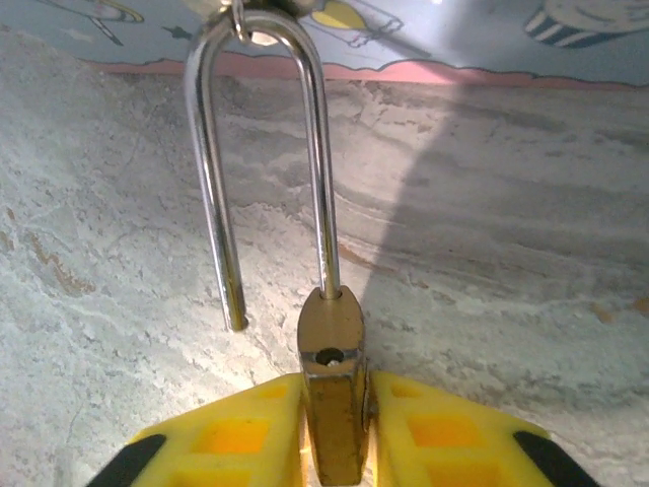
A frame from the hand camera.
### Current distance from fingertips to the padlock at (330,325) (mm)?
about 21 millimetres

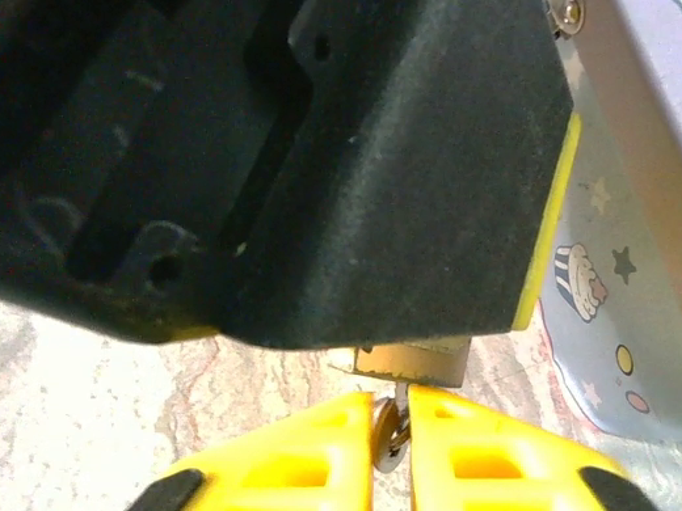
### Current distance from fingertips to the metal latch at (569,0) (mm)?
about 79 millimetres

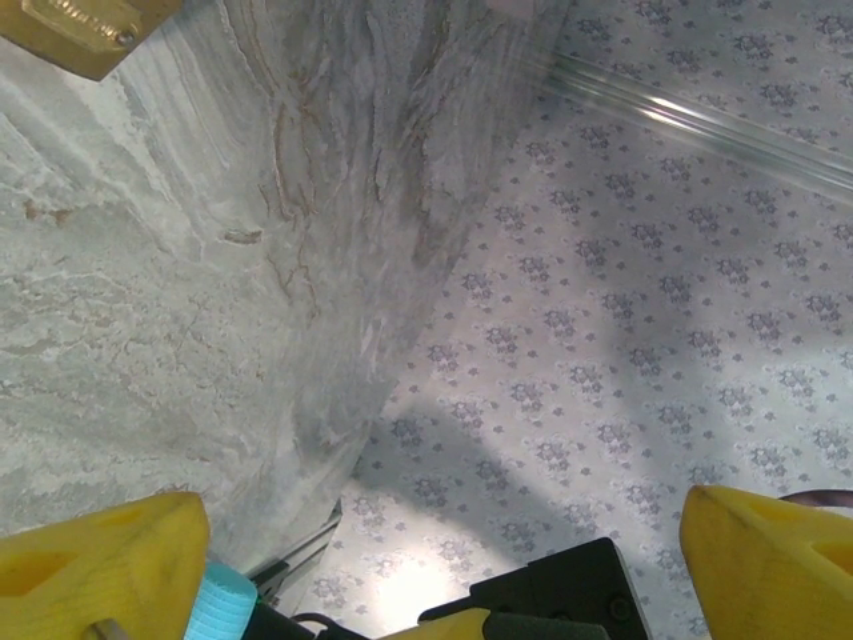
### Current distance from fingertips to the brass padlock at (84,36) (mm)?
about 107 millimetres

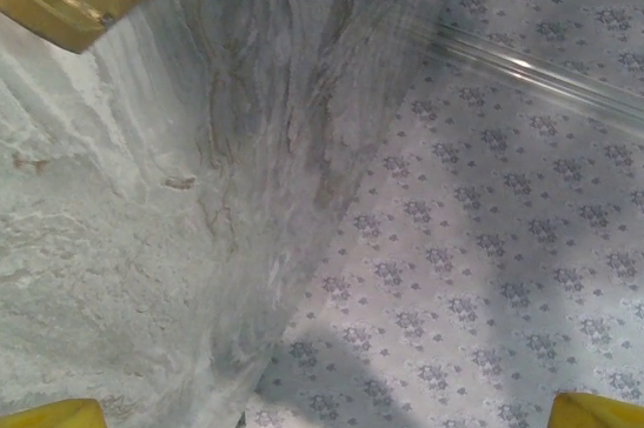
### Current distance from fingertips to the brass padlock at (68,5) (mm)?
about 100 millimetres

